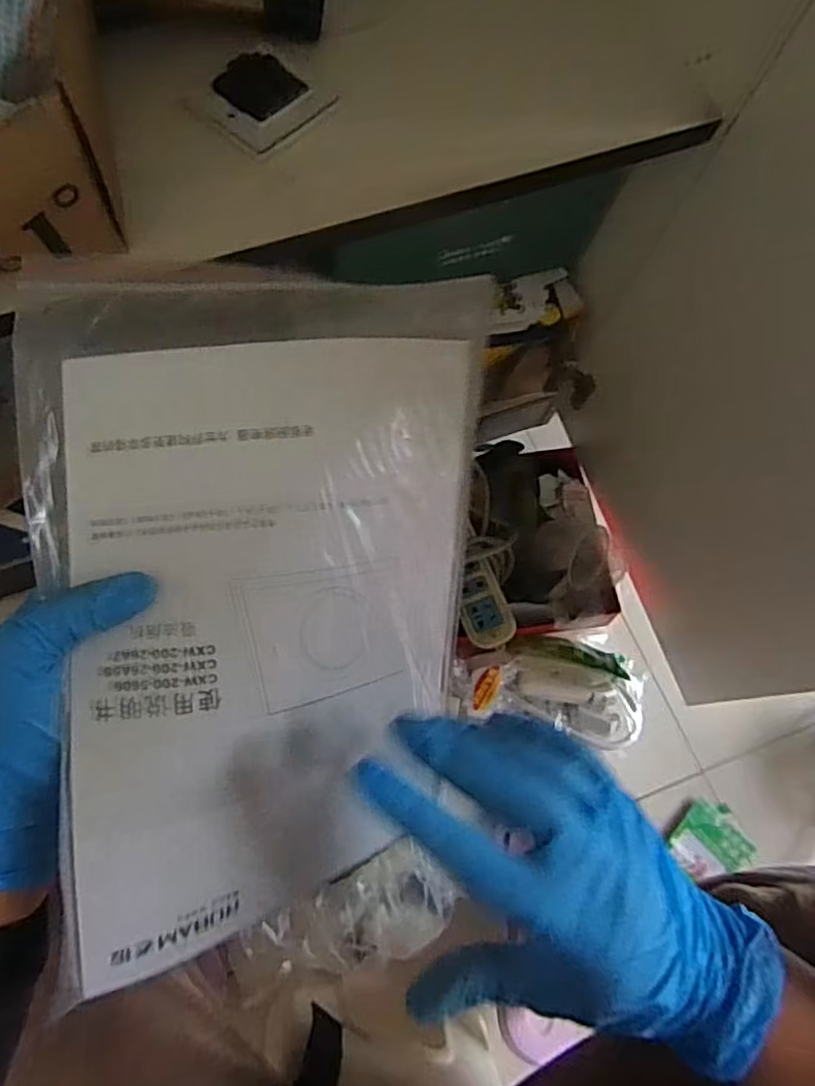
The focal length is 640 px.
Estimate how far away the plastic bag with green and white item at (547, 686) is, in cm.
75.2
